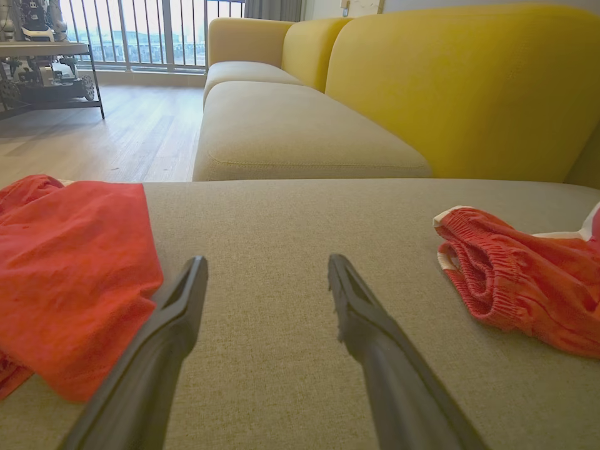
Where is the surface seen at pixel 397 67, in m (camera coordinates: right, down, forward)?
(0.276, -0.450, 0.887)

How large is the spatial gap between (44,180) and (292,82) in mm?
1381

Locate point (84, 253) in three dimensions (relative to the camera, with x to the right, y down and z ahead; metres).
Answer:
(-0.156, 0.021, 0.205)

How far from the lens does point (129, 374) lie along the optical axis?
0.07 meters

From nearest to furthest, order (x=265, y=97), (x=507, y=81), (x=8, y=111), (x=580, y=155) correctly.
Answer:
1. (x=507, y=81)
2. (x=580, y=155)
3. (x=265, y=97)
4. (x=8, y=111)

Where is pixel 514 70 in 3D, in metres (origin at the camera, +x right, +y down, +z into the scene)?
(0.406, -0.293, 0.604)

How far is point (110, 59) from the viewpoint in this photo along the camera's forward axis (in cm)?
264.2

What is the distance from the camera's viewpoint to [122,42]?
2.61 meters

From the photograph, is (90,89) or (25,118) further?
(90,89)

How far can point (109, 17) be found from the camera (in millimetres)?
2477

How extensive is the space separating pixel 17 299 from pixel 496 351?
0.33m

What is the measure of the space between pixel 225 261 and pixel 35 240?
152 mm

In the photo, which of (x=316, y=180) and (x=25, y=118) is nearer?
(x=316, y=180)

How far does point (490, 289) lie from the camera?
248mm

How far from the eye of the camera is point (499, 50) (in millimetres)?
605

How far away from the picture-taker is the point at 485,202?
0.47 m

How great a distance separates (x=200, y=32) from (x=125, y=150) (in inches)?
78.95

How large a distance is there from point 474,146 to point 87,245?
0.73 metres

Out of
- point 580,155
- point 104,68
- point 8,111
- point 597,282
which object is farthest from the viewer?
point 104,68

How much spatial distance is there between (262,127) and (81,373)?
0.70 meters

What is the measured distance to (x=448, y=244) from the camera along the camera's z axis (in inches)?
12.12

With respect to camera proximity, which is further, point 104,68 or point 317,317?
point 104,68

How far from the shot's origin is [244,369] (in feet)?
0.66
